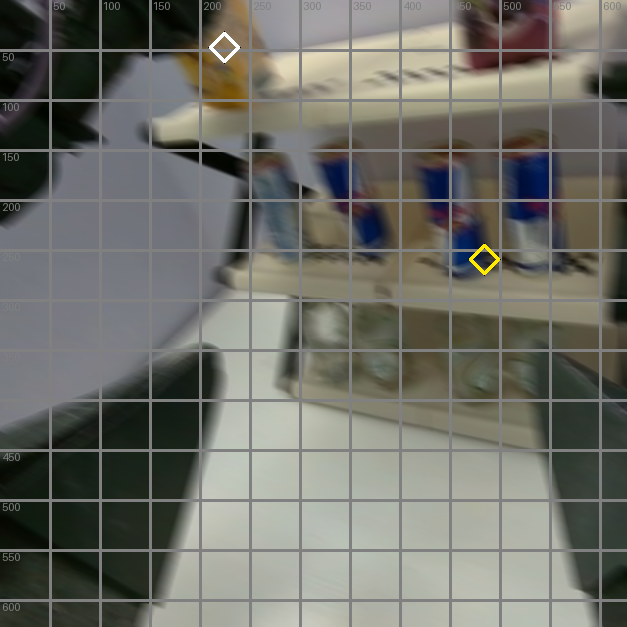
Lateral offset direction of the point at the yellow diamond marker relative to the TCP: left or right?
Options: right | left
right
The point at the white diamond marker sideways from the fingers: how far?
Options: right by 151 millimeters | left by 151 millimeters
left by 151 millimeters
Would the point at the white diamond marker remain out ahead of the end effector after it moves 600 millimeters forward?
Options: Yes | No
No
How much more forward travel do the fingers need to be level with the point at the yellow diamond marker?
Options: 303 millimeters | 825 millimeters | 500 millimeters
303 millimeters
